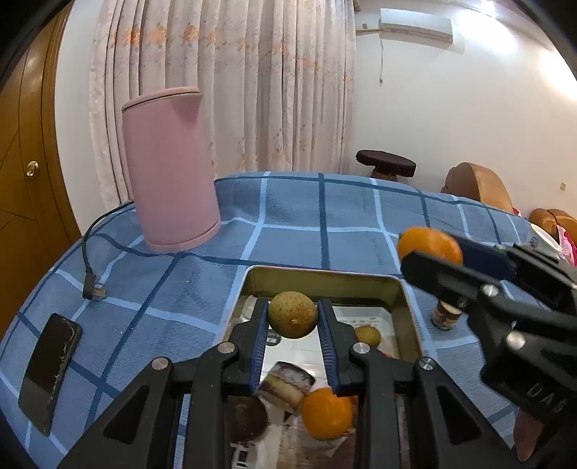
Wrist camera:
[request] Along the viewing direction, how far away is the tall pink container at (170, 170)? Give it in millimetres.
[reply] around 239 mm
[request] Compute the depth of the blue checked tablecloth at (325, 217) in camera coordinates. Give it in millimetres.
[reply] around 367 mm
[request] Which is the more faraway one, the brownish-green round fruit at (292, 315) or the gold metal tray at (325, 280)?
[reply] the gold metal tray
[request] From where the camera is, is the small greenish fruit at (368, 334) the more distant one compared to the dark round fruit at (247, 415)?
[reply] yes
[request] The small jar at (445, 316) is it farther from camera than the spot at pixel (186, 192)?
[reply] no
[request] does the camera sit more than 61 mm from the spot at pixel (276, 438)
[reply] yes
